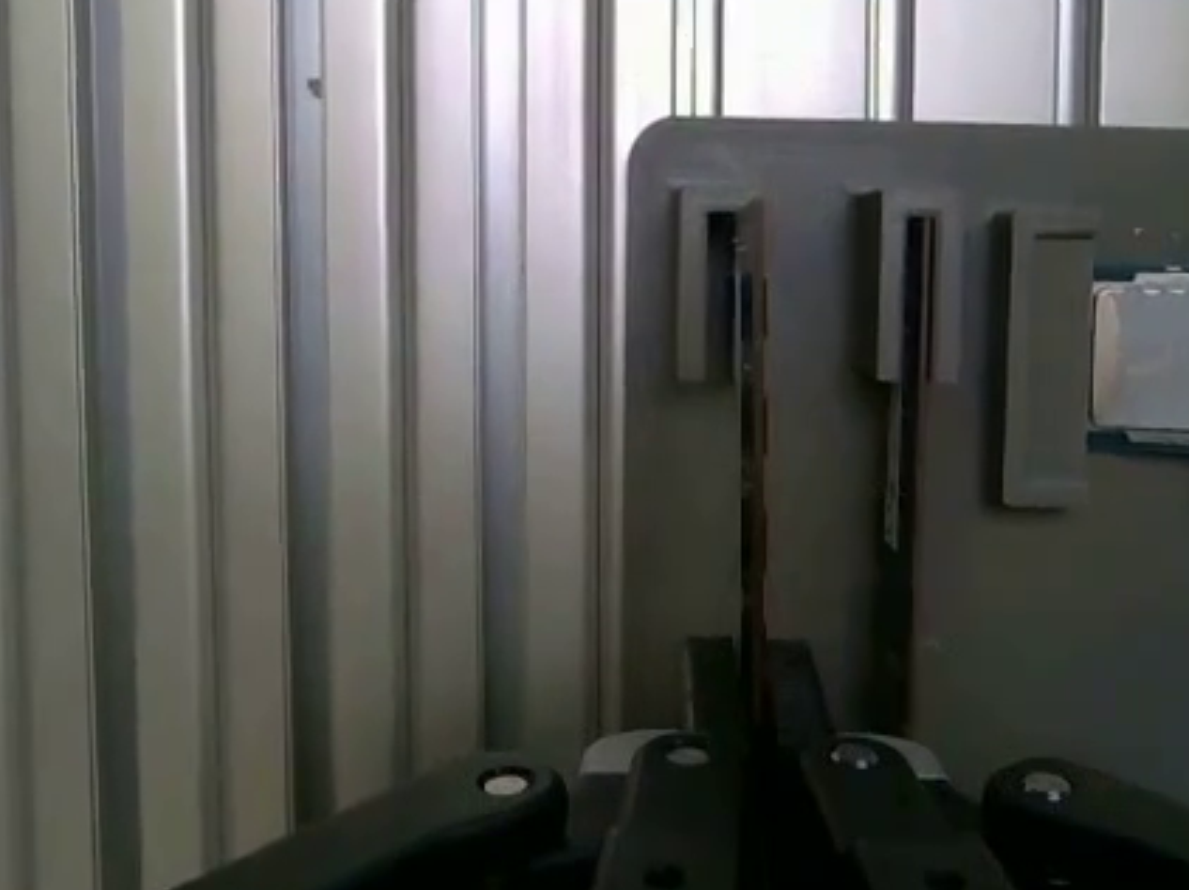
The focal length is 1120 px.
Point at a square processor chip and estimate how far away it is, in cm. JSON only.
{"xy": [1181, 339], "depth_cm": 21.4}
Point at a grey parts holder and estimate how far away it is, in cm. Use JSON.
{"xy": [1181, 626], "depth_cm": 22.7}
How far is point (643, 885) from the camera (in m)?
0.091
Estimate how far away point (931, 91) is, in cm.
22.4
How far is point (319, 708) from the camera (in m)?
0.227
